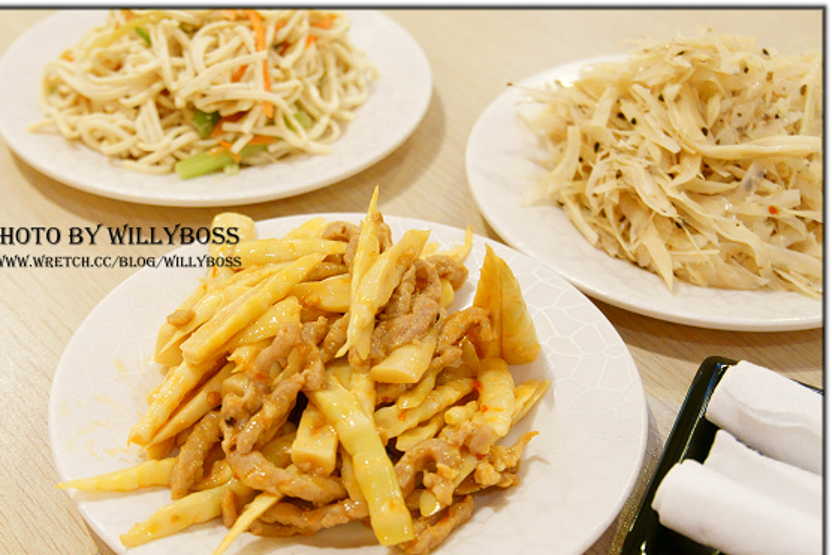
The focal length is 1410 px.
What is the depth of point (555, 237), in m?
0.640
